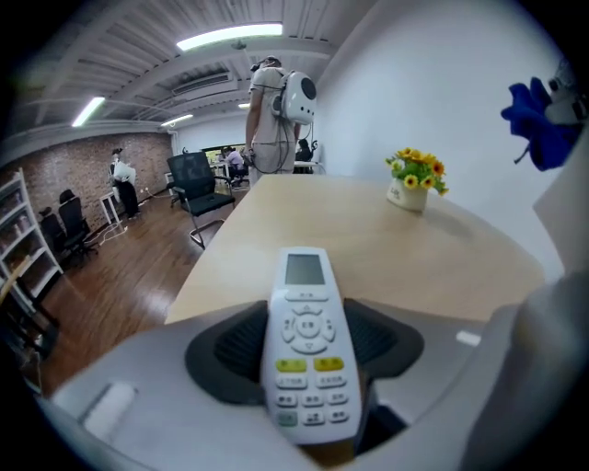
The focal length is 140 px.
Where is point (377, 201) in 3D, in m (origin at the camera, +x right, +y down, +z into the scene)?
(0.221, -0.088, 0.342)

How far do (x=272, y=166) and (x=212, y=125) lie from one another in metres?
4.29

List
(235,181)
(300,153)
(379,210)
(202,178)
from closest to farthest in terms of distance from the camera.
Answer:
(379,210), (202,178), (300,153), (235,181)

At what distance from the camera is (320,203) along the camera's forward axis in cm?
30.7

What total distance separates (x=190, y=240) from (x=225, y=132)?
3957 mm

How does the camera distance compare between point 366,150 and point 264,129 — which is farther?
point 366,150

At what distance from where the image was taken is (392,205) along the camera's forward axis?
32.3cm

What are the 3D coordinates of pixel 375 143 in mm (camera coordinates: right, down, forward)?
(753, -868, 1091)

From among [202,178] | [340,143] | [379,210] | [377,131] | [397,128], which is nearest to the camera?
[379,210]

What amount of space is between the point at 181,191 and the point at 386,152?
1.80 meters

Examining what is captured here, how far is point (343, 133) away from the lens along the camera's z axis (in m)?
1.66

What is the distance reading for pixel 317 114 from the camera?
2.68 m

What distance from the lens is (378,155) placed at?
42.35 inches

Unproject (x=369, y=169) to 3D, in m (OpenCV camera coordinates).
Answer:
(0.747, -0.661, 1.253)

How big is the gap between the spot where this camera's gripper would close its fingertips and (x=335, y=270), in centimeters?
4.3

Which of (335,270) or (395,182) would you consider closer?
(335,270)

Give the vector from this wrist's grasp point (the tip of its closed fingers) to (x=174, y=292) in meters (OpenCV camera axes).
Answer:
(-0.949, 0.402, 0.709)

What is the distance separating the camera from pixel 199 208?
1.08 metres

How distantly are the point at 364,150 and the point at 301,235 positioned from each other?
1.59 m

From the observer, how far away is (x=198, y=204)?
1149mm

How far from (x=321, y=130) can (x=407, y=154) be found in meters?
3.02

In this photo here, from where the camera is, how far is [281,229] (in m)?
0.20

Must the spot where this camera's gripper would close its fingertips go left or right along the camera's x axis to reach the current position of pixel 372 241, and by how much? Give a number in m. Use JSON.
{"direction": "right", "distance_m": 0.097}

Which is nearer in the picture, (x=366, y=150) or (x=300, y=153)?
(x=366, y=150)

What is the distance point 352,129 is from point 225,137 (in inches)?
158.19

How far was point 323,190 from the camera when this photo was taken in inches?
16.49

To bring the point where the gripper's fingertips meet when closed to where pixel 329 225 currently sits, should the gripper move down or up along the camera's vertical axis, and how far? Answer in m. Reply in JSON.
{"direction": "up", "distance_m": 0.067}
